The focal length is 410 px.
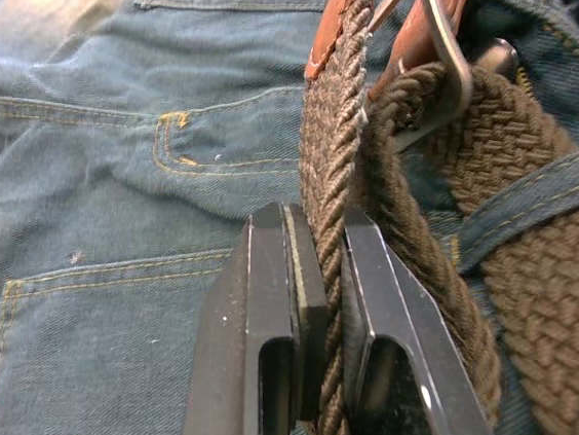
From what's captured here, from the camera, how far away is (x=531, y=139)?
0.349ft

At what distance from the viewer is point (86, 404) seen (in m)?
0.143

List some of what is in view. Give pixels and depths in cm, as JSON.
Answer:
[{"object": "braided belt", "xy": [329, 171], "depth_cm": 7.3}]

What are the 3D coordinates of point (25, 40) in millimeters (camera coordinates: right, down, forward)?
(-194, -129, 281)

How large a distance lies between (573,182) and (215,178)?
0.399 feet

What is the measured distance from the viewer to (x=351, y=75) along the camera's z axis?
0.077 m

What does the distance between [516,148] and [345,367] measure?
8.0 cm

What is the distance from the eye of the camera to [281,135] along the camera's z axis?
0.165 meters

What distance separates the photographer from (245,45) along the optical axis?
0.201m

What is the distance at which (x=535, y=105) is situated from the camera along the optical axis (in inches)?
4.26

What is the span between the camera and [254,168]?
16.3cm

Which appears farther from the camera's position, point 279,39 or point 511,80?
point 279,39

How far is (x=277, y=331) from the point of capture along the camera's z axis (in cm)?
5.7

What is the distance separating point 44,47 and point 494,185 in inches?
11.63

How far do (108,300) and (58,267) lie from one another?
3.7 cm

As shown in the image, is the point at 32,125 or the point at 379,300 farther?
the point at 32,125

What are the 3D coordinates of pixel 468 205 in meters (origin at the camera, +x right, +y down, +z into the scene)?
(0.051, -0.004, 0.117)

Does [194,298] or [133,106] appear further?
[133,106]
